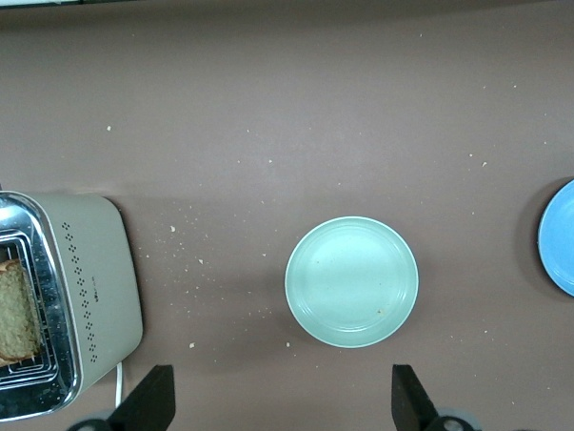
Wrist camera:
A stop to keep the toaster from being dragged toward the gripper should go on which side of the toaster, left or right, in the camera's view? Right
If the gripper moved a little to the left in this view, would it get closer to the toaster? Yes
